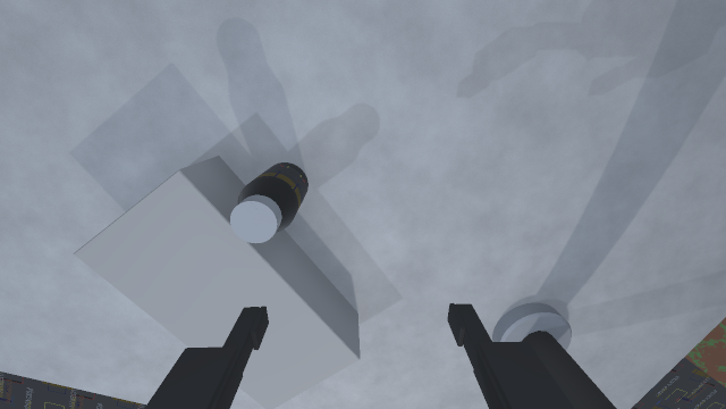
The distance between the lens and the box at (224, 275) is 226 millimetres.
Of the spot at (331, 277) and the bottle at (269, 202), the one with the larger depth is the spot at (331, 277).
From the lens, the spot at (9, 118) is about 239 millimetres away.
